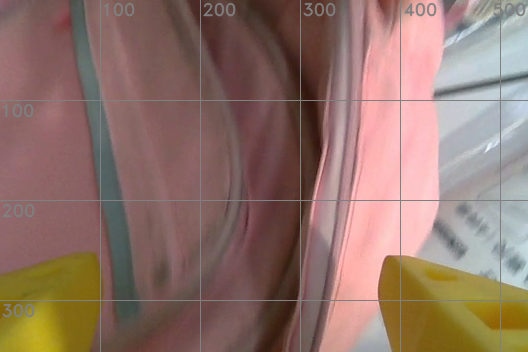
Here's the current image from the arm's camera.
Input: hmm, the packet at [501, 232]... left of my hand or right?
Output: Right.
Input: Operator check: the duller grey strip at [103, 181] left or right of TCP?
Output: Left.
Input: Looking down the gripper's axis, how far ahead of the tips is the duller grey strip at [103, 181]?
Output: 7.8 centimeters.
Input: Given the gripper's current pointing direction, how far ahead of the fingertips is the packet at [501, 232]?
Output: 6.1 centimeters.
